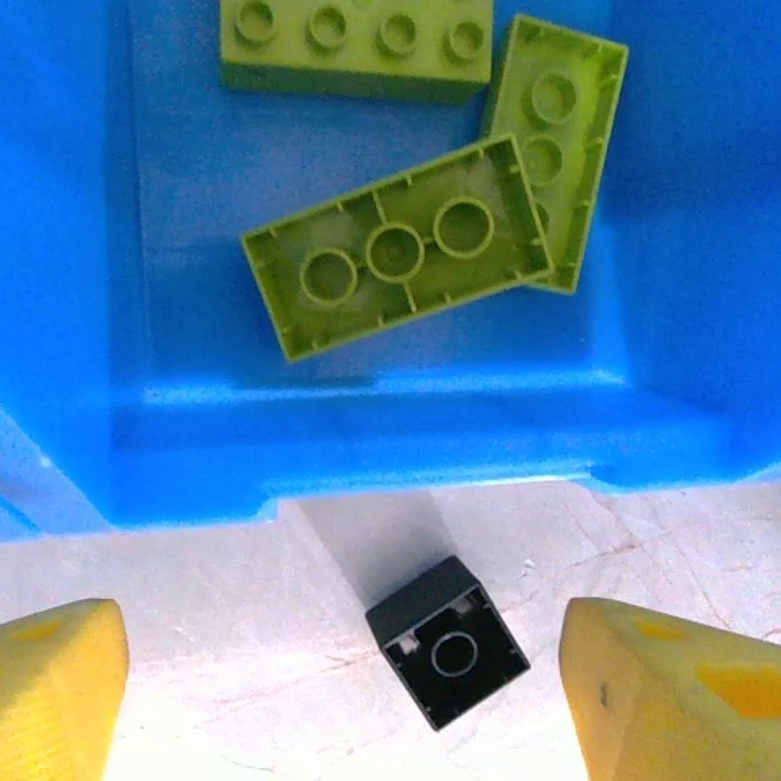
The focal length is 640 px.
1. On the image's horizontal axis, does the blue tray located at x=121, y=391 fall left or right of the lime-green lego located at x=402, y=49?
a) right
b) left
b
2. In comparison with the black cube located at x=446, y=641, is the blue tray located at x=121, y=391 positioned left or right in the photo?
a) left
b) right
a
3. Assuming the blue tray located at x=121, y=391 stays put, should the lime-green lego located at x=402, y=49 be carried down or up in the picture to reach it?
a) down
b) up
a
